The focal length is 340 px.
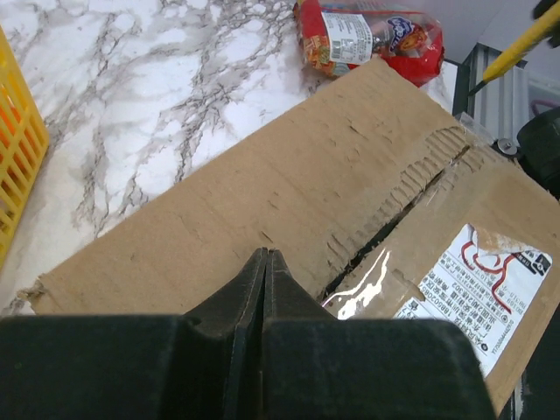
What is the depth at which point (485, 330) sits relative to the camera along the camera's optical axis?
0.163m

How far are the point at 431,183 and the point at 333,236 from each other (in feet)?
0.243

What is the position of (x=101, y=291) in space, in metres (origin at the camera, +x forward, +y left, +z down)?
(0.142, 0.076, 0.032)

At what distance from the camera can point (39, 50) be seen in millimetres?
440

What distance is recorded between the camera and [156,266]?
15.0 centimetres

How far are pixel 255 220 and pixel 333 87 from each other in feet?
0.371

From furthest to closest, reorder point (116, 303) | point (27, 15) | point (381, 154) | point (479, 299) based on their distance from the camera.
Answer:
point (27, 15) → point (381, 154) → point (479, 299) → point (116, 303)

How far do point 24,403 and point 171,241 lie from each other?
0.130 m

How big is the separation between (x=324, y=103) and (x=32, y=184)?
326 mm

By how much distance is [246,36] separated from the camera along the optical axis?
51.5 cm

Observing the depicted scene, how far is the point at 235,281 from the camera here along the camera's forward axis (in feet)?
0.345

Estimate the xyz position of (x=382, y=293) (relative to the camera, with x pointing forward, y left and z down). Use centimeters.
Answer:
(16.4, -4.8, 3.8)

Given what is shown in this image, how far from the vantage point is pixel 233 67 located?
48.1 centimetres

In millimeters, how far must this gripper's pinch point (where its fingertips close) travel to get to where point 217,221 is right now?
32

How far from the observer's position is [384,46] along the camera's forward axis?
1.541 feet

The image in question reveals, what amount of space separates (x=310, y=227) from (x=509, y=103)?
0.546m

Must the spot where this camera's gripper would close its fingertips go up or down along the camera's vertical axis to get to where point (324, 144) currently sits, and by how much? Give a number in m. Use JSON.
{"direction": "up", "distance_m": 0.058}

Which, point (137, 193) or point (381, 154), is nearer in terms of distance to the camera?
point (381, 154)

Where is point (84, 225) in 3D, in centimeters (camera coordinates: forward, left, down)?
(34.9, 20.3, 1.1)

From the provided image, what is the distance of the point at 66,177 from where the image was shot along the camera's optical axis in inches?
14.50

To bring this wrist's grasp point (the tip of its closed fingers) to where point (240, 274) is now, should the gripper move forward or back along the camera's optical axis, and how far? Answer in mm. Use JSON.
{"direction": "back", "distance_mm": 37}

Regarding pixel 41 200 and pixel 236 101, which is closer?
pixel 41 200

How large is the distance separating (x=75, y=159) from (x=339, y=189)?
1.084 ft

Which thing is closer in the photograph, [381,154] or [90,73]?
[381,154]

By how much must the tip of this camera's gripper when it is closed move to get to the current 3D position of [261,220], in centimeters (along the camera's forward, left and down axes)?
(1.8, 0.4, -1.6)

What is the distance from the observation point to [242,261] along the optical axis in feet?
0.512

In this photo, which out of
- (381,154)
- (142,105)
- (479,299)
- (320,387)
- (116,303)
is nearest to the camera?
(320,387)
